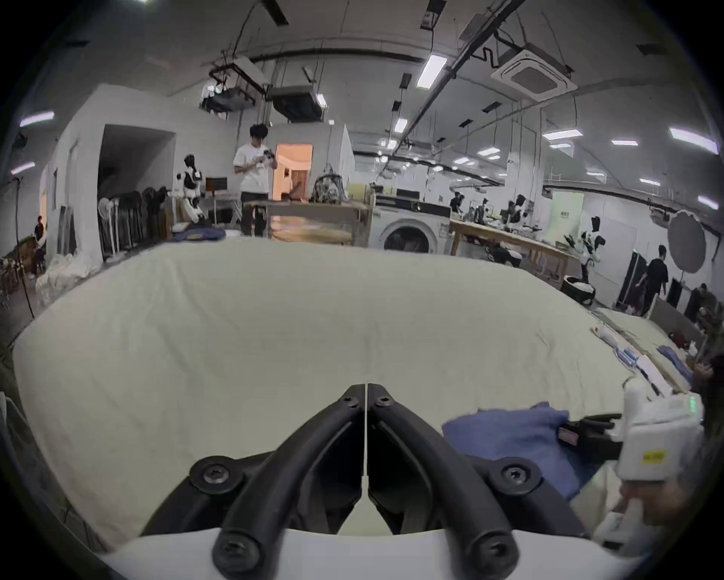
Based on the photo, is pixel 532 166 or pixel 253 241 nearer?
pixel 253 241

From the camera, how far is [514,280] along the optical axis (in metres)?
0.854

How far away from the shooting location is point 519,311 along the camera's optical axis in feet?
1.783

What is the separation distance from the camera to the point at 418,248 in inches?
62.58

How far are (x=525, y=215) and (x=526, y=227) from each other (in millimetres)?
273

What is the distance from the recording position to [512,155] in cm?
476.8

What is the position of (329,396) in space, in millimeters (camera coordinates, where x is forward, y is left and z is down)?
(250, 42, 135)

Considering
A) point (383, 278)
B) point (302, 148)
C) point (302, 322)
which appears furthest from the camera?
point (302, 148)

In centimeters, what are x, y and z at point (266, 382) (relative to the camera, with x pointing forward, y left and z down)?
(25.0, 12.6, 12.1)

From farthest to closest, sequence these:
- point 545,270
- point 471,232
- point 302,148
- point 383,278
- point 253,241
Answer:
point 302,148, point 545,270, point 471,232, point 253,241, point 383,278

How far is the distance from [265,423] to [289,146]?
7.172 metres

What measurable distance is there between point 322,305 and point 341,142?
653.0 cm

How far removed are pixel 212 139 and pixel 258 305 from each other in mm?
6202

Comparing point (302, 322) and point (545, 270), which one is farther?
point (545, 270)

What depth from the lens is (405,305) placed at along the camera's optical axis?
503 mm

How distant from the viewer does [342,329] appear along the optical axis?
1.263ft

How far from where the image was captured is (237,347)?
0.293 metres

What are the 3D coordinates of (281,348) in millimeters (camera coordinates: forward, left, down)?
(314, 127, 91)

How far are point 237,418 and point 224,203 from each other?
5.821 metres

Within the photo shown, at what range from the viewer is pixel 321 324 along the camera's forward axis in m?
0.392

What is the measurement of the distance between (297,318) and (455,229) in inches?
59.99

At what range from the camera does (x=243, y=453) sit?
0.155 m

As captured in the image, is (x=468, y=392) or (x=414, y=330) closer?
(x=468, y=392)
